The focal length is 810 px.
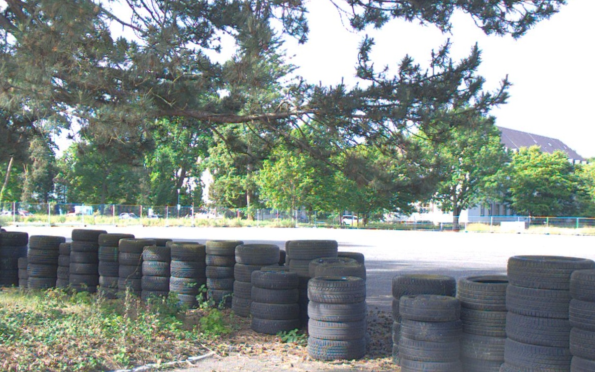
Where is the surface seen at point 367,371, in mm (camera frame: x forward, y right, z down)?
(7915, 676, 1723)

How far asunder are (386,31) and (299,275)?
15.7ft

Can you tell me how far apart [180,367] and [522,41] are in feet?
17.5

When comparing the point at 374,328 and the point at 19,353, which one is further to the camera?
the point at 374,328

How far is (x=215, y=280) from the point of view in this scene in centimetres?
1219

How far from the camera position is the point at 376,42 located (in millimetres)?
11102

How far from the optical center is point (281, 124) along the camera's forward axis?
11.9 m

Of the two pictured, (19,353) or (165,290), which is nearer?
(19,353)

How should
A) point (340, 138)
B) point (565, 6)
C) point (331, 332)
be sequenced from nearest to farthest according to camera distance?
point (331, 332), point (565, 6), point (340, 138)

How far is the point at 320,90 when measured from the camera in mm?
10666

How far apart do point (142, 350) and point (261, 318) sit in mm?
2433

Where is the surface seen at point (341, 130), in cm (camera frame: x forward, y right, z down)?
(1066, 57, -68)

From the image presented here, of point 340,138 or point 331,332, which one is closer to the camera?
point 331,332

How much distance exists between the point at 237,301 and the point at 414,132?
3.43m

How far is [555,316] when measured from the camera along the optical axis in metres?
6.99

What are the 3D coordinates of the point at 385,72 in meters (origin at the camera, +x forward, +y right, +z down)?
(11.55, 1.24, -1.52)

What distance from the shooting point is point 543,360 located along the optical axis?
699cm

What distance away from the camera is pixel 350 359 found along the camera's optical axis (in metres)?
8.47

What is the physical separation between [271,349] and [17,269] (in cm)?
819

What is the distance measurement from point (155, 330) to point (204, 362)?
91 cm

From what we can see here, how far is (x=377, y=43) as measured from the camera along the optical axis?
36.3 feet

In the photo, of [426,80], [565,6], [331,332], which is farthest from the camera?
[426,80]

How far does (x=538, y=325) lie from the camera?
274 inches
